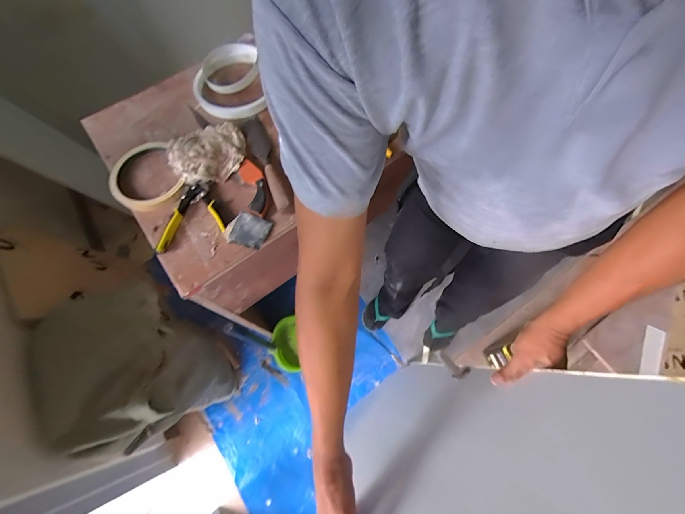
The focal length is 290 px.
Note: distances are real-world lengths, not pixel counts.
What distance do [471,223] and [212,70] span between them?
808 millimetres

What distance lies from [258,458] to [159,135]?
1179 mm

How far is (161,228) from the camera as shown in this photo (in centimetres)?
65.7

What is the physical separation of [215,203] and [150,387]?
0.547 metres

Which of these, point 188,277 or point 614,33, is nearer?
point 614,33

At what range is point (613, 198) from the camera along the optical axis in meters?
0.273

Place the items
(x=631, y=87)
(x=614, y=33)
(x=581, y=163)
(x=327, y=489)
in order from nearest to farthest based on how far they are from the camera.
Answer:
(x=614, y=33) < (x=631, y=87) < (x=581, y=163) < (x=327, y=489)

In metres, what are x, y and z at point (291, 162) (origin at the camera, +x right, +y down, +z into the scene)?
(-0.046, -0.086, 0.265)

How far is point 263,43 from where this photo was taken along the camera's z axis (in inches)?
7.85

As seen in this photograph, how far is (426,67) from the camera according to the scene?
18.2 centimetres

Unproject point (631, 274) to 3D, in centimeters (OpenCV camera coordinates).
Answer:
(35.7, 2.1, 36.0)

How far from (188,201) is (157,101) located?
372 mm

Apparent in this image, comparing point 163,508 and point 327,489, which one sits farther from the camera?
point 163,508

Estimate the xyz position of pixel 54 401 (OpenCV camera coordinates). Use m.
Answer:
(-0.918, 0.461, 0.930)

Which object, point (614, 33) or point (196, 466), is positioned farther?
point (196, 466)

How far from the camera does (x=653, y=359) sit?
115.2 centimetres

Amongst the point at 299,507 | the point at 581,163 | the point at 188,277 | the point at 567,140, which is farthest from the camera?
the point at 299,507

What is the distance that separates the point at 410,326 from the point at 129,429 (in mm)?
1033

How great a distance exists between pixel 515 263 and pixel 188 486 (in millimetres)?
1623

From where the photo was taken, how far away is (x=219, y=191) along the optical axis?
2.220ft

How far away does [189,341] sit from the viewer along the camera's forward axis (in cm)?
107.6

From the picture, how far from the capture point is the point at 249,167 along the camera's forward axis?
0.681 m

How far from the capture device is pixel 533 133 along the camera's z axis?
216 millimetres
